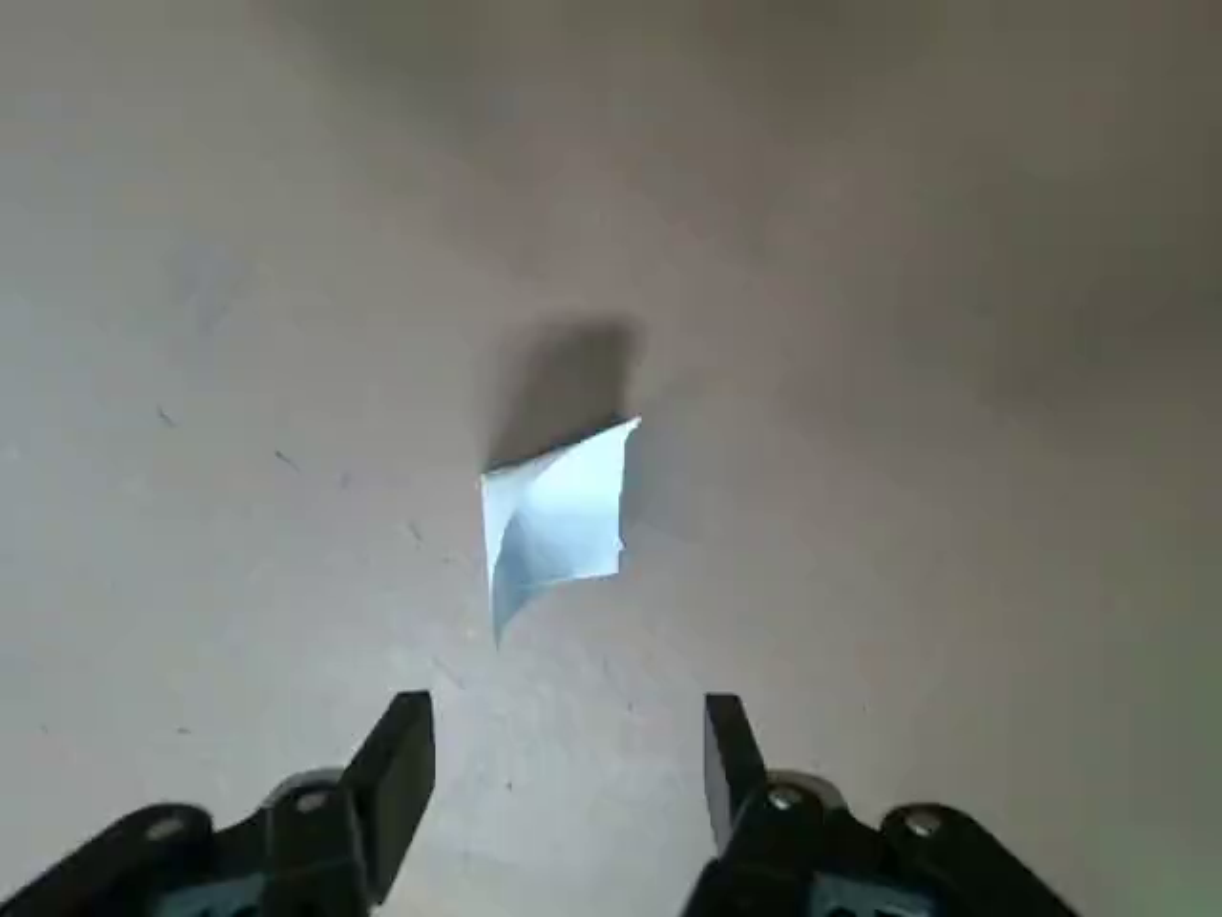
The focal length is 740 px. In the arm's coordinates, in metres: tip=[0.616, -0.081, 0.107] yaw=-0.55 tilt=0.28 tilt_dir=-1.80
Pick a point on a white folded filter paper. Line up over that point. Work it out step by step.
White folded filter paper: pixel (560, 518)
Spot straight below the gripper: (561, 529)
Error right in the image ≈ 0.000 m
Error up in the image ≈ 0.004 m
Image right, in the arm's axes = (cos(yaw), sin(yaw)) = (cos(-0.55), sin(-0.55)) = (0.853, -0.523)
Image up, in the arm's axes = (-sin(yaw), cos(yaw)) = (0.523, 0.853)
Move = error right · image right + error up · image up = 0.000 · (0.853, -0.523) + 0.004 · (0.523, 0.853) = (0.002, 0.003) m
New position = tip + move = (0.616, -0.081) + (0.002, 0.003) = (0.618, -0.078) m
Distance to move = √(0.002² + 0.003²) = 0.004 m
Lined up to begin with (within 0.02 m)? 0.004 < 0.02, so yes
